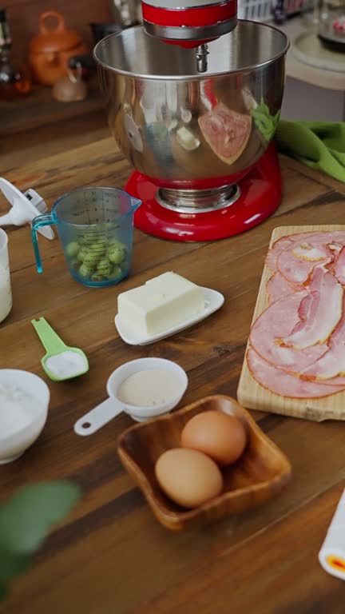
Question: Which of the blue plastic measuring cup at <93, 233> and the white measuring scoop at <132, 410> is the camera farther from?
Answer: blue plastic measuring cup

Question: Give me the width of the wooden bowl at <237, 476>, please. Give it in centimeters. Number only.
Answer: 14.1

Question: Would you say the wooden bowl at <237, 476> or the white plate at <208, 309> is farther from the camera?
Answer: white plate

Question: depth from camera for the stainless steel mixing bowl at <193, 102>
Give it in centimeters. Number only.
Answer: 110.3

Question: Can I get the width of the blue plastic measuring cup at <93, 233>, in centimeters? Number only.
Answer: 10.6

